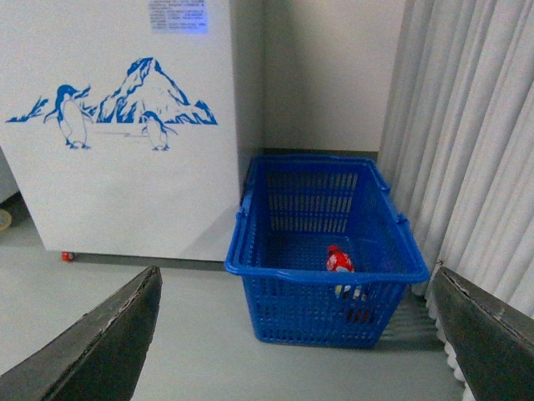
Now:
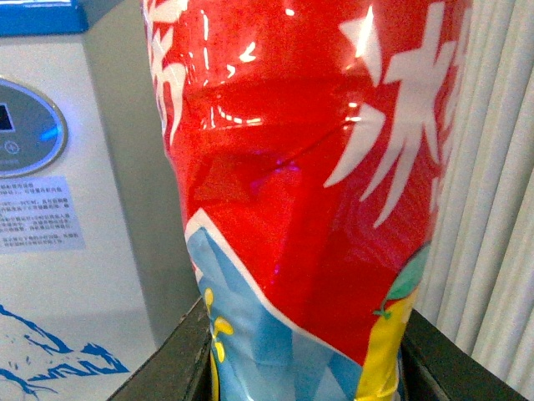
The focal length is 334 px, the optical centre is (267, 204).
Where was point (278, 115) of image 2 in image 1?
out of view
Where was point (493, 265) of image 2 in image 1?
out of view
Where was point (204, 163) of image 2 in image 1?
out of view
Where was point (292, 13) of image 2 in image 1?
out of view
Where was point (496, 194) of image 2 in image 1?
out of view
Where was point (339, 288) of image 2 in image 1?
out of view
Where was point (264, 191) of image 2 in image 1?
out of view
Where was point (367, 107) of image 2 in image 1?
out of view
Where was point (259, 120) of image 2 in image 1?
out of view
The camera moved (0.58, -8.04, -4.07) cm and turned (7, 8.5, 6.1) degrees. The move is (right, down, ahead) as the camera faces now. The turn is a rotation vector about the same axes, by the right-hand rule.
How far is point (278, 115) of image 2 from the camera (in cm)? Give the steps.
Same point in image 1: out of view, so can't triangulate
Depth ≈ 5.8 cm
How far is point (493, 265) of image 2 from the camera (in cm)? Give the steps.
Same point in image 1: out of view, so can't triangulate
Depth ≈ 41.7 cm
